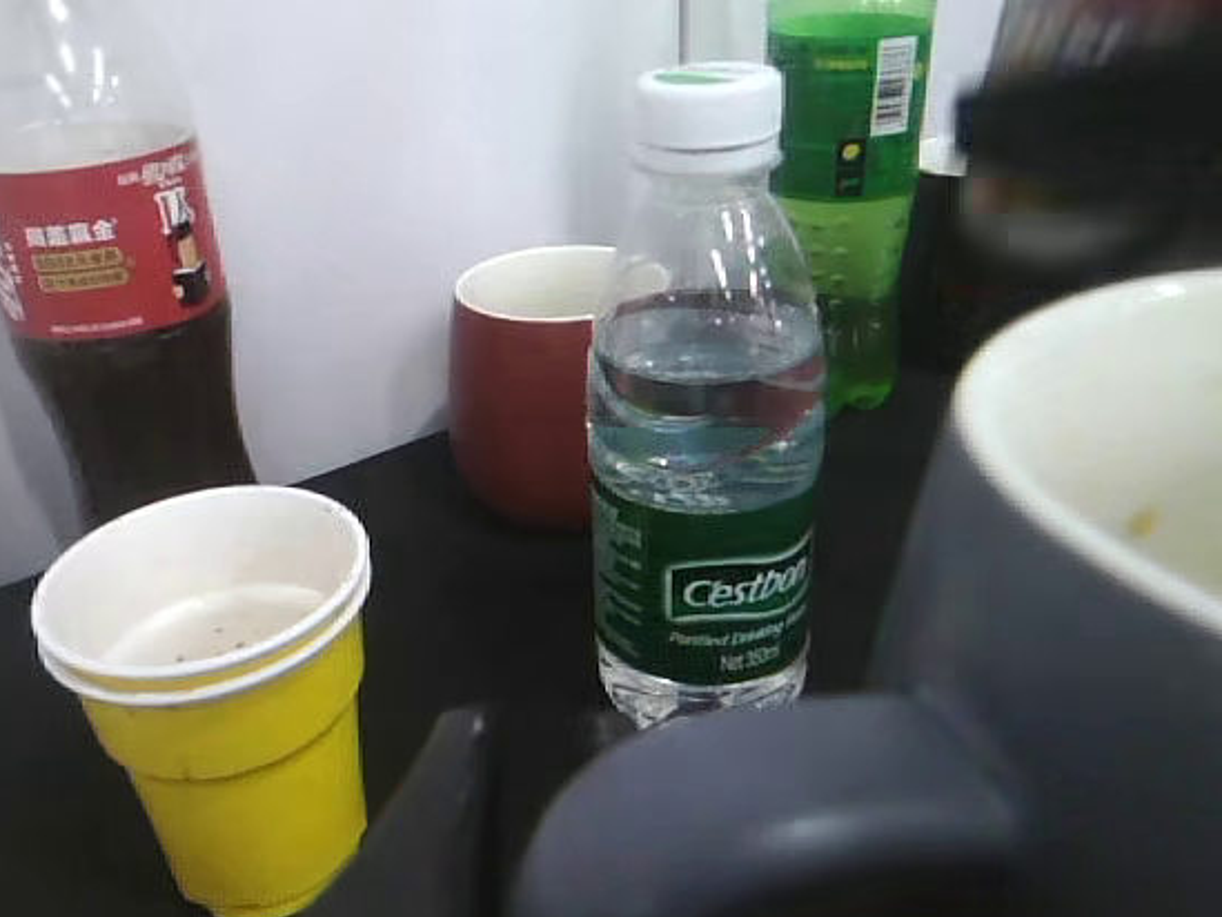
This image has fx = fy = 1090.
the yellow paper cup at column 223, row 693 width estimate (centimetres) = 5.6
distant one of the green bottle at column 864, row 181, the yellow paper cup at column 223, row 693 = green bottle
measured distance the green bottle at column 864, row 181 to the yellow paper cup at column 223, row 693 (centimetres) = 31.3
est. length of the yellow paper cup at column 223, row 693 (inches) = 3.8
